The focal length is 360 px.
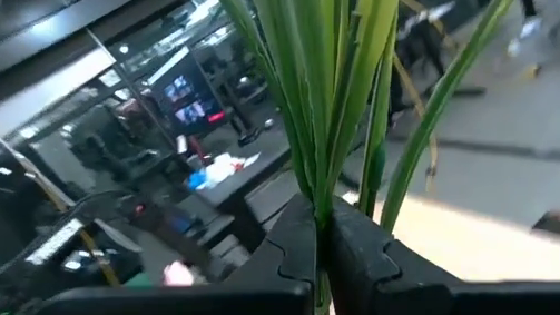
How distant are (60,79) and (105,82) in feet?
1.216

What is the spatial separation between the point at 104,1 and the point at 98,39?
34.9 centimetres

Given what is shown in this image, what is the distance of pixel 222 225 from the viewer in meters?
1.337

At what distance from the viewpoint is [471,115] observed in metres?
2.890

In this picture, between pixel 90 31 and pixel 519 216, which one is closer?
pixel 519 216

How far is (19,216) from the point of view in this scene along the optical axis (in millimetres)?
3292

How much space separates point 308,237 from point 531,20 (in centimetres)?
444.0

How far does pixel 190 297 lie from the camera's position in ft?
0.116

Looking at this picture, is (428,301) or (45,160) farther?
(45,160)

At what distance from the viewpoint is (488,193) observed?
6.799ft

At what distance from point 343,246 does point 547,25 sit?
4.234 metres

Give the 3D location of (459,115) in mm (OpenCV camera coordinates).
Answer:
(1527, -361, 3007)

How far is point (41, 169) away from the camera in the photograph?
3330mm

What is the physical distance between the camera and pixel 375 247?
0.231 ft

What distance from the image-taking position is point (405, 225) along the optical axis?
2.021 feet

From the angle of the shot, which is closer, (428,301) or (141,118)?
(428,301)

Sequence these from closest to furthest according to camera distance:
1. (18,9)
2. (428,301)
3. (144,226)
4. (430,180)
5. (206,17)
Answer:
(428,301), (144,226), (430,180), (18,9), (206,17)

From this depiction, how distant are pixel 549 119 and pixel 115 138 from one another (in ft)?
11.825

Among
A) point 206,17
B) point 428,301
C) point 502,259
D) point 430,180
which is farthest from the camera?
point 206,17

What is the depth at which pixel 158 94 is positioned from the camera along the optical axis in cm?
165.9

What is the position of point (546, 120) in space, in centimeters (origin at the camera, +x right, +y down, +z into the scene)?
(175.6, -24.2, 230.2)

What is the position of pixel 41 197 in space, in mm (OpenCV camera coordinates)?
(-2176, 364, 3337)

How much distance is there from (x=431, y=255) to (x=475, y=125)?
257.7 centimetres
